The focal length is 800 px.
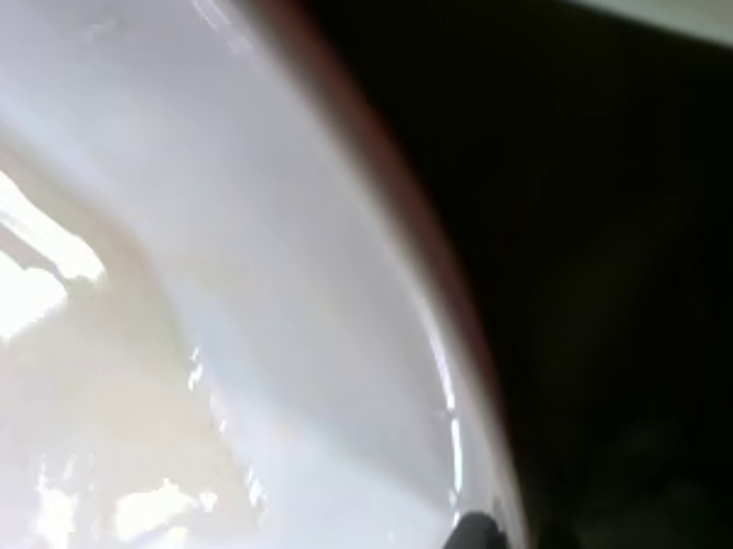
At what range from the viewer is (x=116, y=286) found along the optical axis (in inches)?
4.37

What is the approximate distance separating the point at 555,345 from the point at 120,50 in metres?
0.06

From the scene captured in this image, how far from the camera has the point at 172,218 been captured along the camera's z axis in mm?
100

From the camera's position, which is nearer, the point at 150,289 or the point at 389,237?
the point at 389,237

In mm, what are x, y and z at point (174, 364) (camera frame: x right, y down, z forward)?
(-25, 12, 112)

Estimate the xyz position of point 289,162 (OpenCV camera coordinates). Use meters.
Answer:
(-0.008, -0.012, 0.086)

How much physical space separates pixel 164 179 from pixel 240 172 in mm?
12

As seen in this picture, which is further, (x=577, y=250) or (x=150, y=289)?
(x=150, y=289)

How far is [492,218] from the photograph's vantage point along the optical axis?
0.08m

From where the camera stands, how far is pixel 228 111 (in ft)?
0.28

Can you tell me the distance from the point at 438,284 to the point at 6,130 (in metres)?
0.06

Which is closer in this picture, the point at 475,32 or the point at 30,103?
the point at 475,32

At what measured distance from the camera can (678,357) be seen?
75 millimetres

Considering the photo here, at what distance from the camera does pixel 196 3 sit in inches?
3.21

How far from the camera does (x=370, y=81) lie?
7.8 centimetres

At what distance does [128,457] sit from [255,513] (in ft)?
0.07

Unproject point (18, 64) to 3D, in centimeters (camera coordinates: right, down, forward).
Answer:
(-3.9, -2.4, 9.9)

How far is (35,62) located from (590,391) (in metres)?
0.07

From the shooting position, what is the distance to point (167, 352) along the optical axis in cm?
11.1

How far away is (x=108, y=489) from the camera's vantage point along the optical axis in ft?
0.42
